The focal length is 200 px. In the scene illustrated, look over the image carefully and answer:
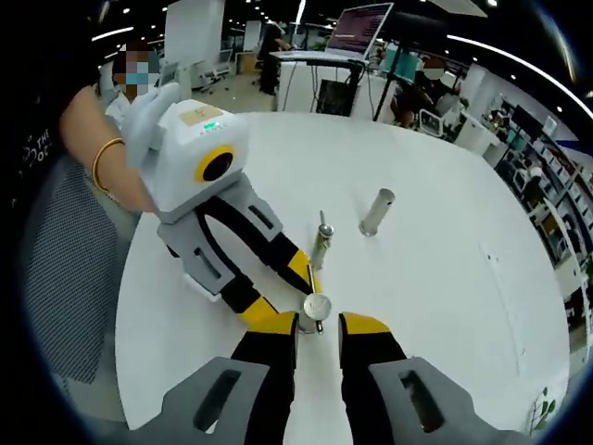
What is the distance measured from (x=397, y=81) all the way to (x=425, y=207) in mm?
1628

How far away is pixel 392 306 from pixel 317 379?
111 mm

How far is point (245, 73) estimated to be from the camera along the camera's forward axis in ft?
10.953

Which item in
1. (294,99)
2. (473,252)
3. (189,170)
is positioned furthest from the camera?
(294,99)

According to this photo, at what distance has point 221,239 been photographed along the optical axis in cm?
21.2

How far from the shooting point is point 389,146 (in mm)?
419

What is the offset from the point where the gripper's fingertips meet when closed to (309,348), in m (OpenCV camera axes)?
(-0.003, 0.051, 0.030)

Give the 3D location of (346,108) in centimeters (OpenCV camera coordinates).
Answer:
(15.5, -49.0, 70.8)

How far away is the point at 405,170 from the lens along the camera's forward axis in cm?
36.1

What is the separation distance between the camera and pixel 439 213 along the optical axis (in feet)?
0.969

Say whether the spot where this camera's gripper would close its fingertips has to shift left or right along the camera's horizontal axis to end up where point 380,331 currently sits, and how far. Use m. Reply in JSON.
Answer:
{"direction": "right", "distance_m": 0.029}

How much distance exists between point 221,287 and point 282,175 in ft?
0.693

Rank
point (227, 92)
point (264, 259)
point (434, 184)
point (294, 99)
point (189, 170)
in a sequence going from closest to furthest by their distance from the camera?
point (189, 170), point (264, 259), point (434, 184), point (294, 99), point (227, 92)

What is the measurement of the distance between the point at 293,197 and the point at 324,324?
168mm

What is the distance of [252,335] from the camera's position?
8.0 cm

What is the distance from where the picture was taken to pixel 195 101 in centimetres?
8.7

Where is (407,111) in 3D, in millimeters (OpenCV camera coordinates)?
(1079, -1255, 1691)

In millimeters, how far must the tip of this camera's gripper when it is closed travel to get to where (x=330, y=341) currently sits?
61

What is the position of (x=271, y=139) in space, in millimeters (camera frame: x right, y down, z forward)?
(-74, -172, 359)

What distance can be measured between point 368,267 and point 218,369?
7.60 inches

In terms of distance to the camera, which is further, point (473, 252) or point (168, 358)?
point (473, 252)

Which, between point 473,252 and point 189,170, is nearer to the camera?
point 189,170

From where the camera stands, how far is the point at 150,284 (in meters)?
0.161

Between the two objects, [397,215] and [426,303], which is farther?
[397,215]

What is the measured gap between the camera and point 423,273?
218mm

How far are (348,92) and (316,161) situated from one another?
21.72 inches

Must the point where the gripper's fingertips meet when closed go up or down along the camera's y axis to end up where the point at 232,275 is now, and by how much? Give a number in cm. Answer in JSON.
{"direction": "up", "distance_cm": 2.7}
